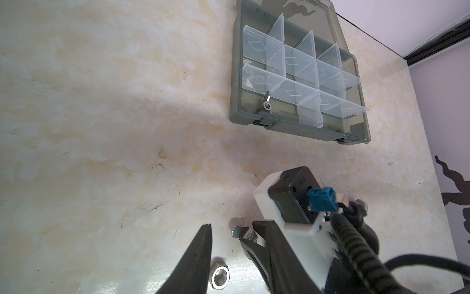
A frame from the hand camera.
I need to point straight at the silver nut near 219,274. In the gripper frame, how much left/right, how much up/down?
Move 2.1 centimetres to the left and 14.8 centimetres down.
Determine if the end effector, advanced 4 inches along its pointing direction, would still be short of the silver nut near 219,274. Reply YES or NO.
NO.
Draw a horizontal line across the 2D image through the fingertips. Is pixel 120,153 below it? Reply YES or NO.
NO.
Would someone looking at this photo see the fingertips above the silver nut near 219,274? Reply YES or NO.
YES.
